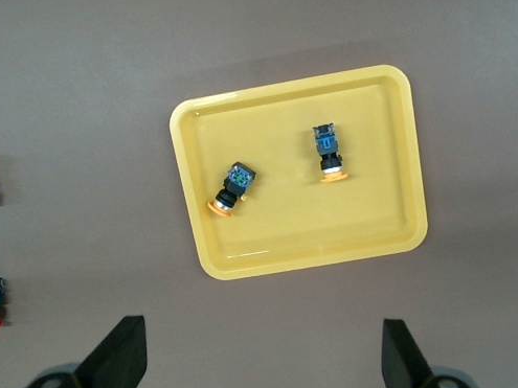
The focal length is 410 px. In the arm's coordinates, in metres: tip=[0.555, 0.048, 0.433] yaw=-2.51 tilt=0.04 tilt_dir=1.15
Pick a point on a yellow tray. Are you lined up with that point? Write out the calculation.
Yellow tray: at (296, 222)
Spot straight below the gripper: (296, 181)
Offset right in the picture ≈ 0.000 m
Offset up in the picture ≈ -0.062 m
Picture right, in the arm's axes = (cos(yaw), sin(yaw)) = (cos(-2.51), sin(-2.51)) = (-0.807, -0.590)
Picture up, in the arm's axes = (-sin(yaw), cos(yaw)) = (0.590, -0.807)
Move = offset right × picture right + offset up × picture up = 0.000 × (-0.807, -0.590) + (-0.062) × (0.590, -0.807) = (-0.037, 0.050) m
Goal = tip + move = (0.555, 0.048) + (-0.037, 0.050) = (0.518, 0.098) m
Distance to move = √((-0.037)² + 0.050²) = 0.062 m
Lined up (within 0.02 m)? 0.062 ≥ 0.02, so no
